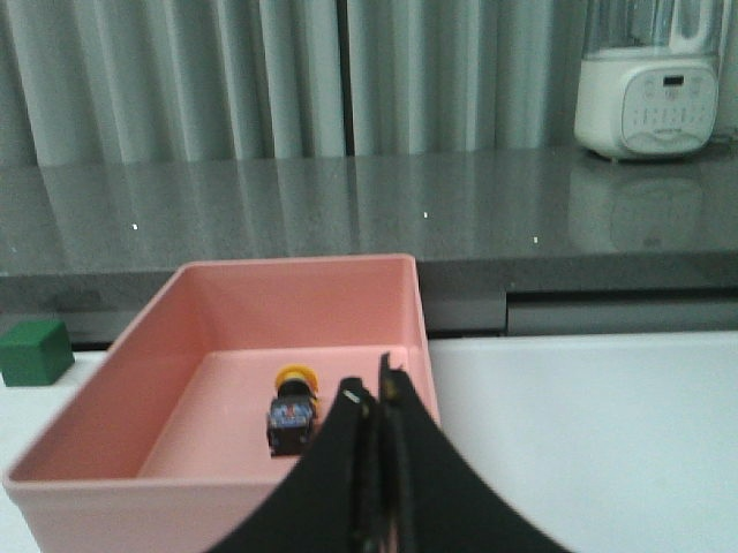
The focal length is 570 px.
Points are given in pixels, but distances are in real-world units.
the spot at 498,271–the spot at 311,28 distance ... 739 mm
the spot at 134,339–the spot at 42,20 distance ... 963 mm
the spot at 130,528–the spot at 497,138 distance ... 1068 mm
distance from camera to the spot at 497,138 ... 1209 mm
depth at the spot at 130,528 ... 310 mm
the spot at 498,271 depth (from camera) ... 593 mm
distance camera to the spot at 42,20 ... 1119 mm
